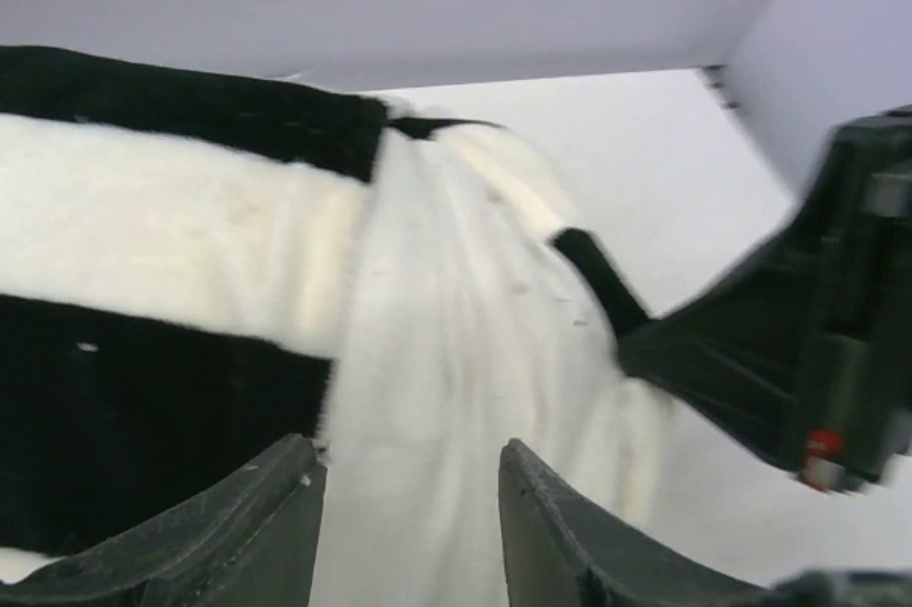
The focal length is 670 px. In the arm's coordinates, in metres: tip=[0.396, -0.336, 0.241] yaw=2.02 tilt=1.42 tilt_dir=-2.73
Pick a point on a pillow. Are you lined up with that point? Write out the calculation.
Pillow: pixel (456, 352)
Where the gripper would land if lowered straight down: (359, 539)
Offset right in the image ~ 0.026 m
Offset up in the image ~ 0.062 m
Image right, in the arm's axes = (cos(yaw), sin(yaw)) = (cos(2.02), sin(2.02)) = (-0.434, 0.901)
Image up, in the arm's axes = (-sin(yaw), cos(yaw)) = (-0.901, -0.434)
Move = offset right * image right + offset up * image up = 0.026 * (-0.434, 0.901) + 0.062 * (-0.901, -0.434) = (-0.067, -0.003) m
Goal = tip + move = (0.396, -0.336) + (-0.067, -0.003) = (0.329, -0.339) m
Distance to move = sqrt((-0.067)**2 + (-0.003)**2) = 0.067 m
Lined up (within 0.02 m)? 0.067 >= 0.02, so no
